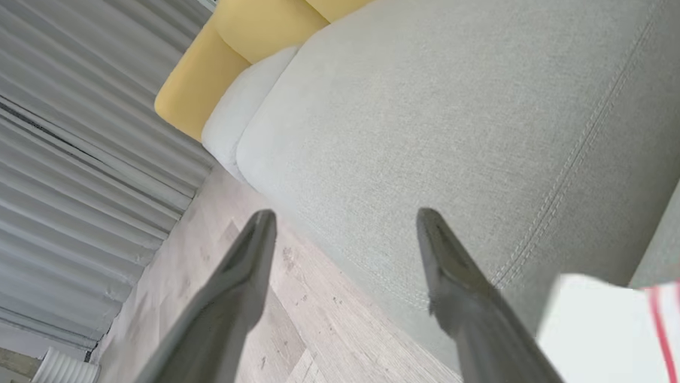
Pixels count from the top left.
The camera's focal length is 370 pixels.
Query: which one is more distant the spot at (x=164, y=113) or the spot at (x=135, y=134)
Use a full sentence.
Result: In this photo, of the spot at (x=164, y=113) and the spot at (x=135, y=134), the more distant one is the spot at (x=135, y=134).
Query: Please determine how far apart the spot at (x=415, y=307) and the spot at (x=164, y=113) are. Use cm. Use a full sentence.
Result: As the crow flies, the spot at (x=415, y=307) to the spot at (x=164, y=113) is 229.6 centimeters.
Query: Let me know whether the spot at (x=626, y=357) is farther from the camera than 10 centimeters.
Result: yes
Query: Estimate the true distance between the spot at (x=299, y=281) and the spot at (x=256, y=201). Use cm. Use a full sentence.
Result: The 3D distance between the spot at (x=299, y=281) and the spot at (x=256, y=201) comes to 75.7 centimeters.
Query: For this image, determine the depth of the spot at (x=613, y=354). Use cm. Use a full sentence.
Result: The camera's distance to the spot at (x=613, y=354) comes out to 19.0 centimeters.
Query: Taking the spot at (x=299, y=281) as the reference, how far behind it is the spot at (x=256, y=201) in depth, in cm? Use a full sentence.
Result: Relative to the spot at (x=299, y=281), the spot at (x=256, y=201) is further back by 66.5 centimeters.
